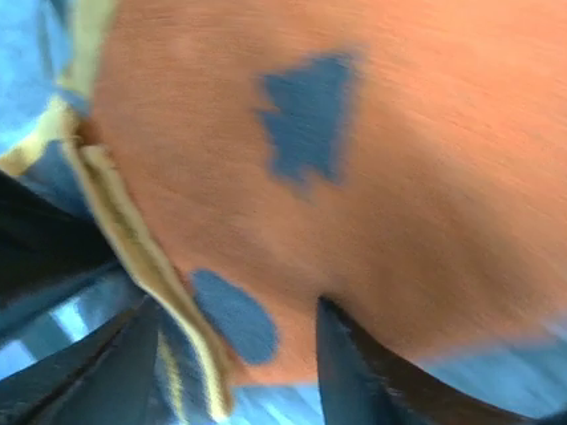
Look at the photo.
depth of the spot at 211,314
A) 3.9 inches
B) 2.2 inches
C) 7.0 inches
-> C
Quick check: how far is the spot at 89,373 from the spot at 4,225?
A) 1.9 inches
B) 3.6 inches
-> B
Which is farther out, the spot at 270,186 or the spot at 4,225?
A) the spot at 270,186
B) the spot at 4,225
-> B
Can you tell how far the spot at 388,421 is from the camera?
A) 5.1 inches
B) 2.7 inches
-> B
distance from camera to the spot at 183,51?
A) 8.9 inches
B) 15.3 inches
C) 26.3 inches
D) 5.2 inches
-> D
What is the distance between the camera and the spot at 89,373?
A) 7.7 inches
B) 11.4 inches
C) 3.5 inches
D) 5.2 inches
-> C
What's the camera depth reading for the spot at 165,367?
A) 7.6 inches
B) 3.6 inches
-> A
